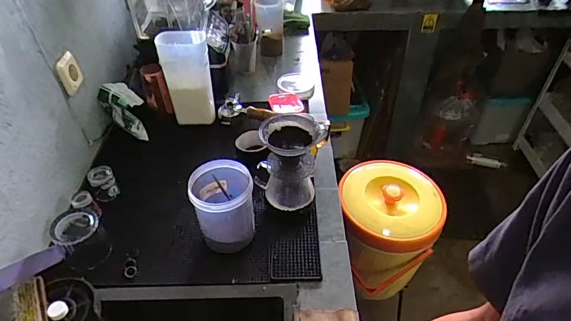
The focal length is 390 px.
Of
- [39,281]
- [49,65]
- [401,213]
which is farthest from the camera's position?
[401,213]

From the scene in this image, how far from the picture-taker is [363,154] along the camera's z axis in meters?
2.21

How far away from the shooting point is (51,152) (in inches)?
31.21

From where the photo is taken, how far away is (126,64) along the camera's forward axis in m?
1.14

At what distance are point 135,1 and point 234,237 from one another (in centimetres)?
72.6

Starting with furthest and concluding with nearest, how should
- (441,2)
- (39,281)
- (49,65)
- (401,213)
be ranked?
(441,2) → (401,213) → (49,65) → (39,281)

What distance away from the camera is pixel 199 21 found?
41.56 inches

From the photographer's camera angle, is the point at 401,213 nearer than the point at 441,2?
Yes

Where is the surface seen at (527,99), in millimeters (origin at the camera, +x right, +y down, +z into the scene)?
(1314, -331, 2098)

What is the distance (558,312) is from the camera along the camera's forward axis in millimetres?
277

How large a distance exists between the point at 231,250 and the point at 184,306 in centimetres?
13.2

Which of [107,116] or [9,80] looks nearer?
[9,80]

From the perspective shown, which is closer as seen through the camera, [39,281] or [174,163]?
[39,281]

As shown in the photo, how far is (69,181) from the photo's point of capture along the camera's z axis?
33.06 inches

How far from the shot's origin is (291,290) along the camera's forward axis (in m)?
0.71

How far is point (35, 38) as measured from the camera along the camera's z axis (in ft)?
2.43

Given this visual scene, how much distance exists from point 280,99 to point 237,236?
1.630 feet

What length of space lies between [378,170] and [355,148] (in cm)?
102.7

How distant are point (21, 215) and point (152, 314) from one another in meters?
0.30

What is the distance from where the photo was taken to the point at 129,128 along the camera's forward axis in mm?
988

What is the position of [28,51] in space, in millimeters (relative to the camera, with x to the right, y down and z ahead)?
(-482, -203, 722)

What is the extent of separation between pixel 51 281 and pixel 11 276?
2.58 inches

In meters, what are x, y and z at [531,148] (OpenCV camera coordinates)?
(1.377, -0.068, 2.163)
